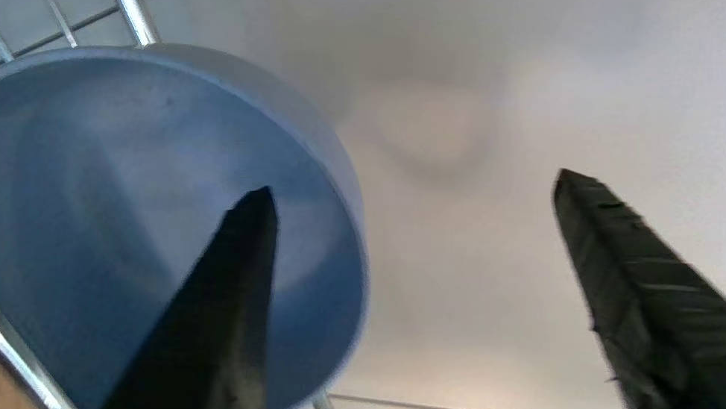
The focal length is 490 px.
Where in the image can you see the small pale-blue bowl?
(92, 204)

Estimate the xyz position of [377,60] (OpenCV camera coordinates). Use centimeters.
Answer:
(0.7, -6.5, 22.0)

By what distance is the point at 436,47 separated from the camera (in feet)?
0.672

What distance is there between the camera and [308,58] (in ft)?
0.770

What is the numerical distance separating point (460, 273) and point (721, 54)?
15.2cm

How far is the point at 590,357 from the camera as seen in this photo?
25.1 centimetres

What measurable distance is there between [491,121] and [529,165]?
2.6 cm

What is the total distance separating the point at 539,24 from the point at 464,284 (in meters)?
0.140

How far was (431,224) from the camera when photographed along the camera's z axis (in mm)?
253

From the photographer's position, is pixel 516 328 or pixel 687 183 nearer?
pixel 687 183

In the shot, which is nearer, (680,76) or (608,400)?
(680,76)

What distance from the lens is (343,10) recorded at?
0.706ft

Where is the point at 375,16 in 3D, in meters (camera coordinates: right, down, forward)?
(0.005, -0.081, 0.210)

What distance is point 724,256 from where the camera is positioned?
0.195 meters

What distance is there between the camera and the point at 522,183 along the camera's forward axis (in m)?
0.219

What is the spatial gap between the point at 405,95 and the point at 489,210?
2.69 inches

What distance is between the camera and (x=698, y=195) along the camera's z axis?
18.8 centimetres
